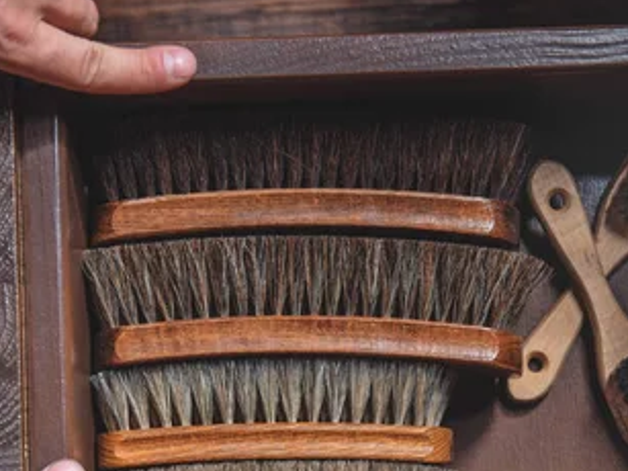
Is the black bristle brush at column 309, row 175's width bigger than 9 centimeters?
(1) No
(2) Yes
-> 1
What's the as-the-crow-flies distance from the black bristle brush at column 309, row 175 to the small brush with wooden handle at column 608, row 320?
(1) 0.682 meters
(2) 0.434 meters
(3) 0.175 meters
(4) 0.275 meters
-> 3
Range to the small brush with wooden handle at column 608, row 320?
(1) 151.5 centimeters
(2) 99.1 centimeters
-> 2
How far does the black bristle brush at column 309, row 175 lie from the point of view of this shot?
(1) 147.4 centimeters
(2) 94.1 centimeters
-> 2
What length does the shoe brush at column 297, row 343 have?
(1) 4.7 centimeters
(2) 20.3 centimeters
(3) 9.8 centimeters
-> 2
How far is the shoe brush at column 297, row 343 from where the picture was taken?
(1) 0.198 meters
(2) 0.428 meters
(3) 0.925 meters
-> 3
